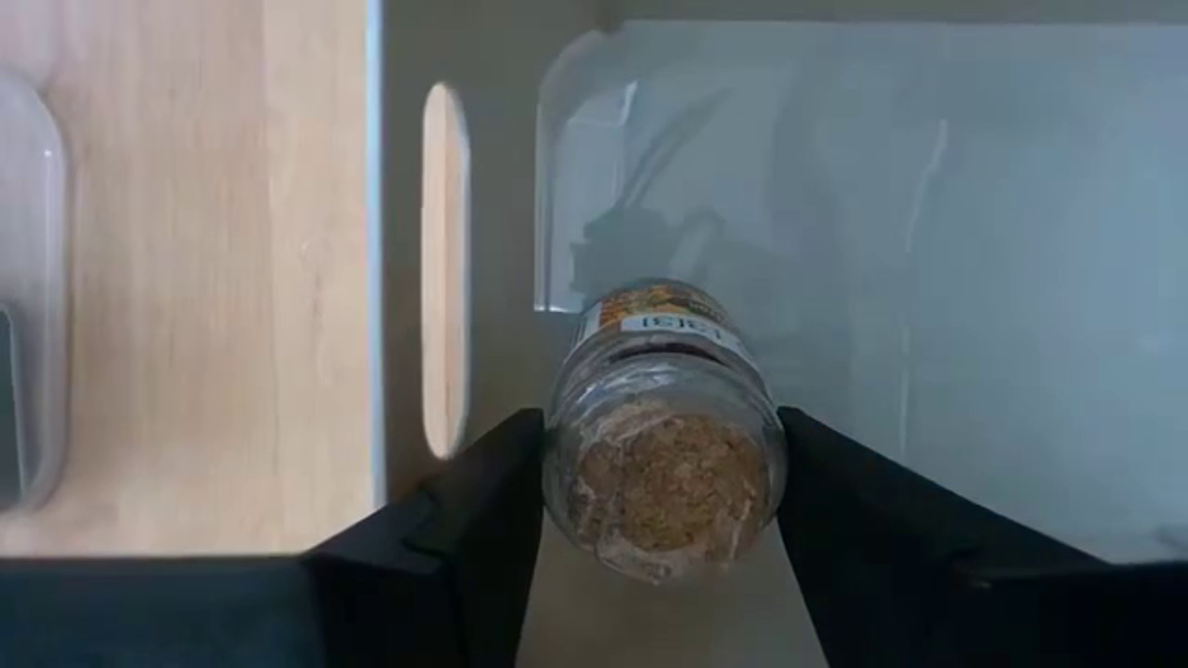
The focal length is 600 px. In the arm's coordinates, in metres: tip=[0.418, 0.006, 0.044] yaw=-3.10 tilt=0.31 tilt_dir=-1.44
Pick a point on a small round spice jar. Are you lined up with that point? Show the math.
Small round spice jar: pixel (661, 455)
Going straight down, the gripper lands at: (654, 444)
Error right in the image: about -0.001 m
Error up in the image: about 0.004 m
Image right, in the arm's axes = (cos(yaw), sin(yaw)) = (cos(-3.10), sin(-3.10)) = (-0.999, -0.042)
Image up, in the arm's axes = (-sin(yaw), cos(yaw)) = (0.042, -0.999)
Move = error right * image right + error up * image up = -0.001 * (-0.999, -0.042) + 0.004 * (0.042, -0.999) = (0.001, -0.004) m
New position = tip + move = (0.418, 0.006) + (0.001, -0.004) = (0.419, 0.002) m
Length of the move = sqrt(0.001^2 + (-0.004)^2) = 0.004 m
Lined up (within 0.02 m)? 0.004 < 0.02, so yes
